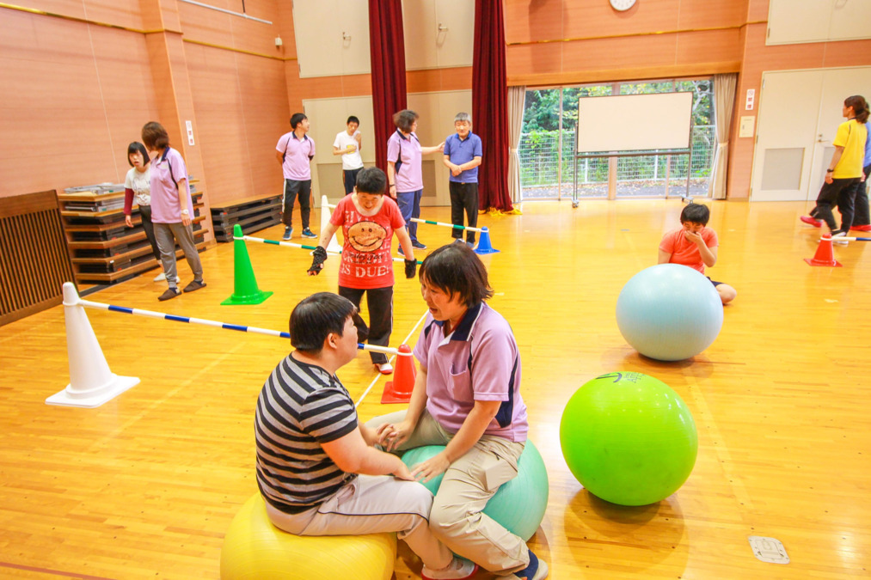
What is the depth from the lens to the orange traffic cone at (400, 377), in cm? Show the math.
Edges: (406, 344), (389, 403)
Actual size across the line of sight ≈ 38.6 cm
Apparent size = √((406 - 389)² + (403 - 344)²) = 61 px
Focal length ≈ 540 px
Depth = focal length × actual size / apparent size = 540 × 38.6 / 61 = 341.7 cm
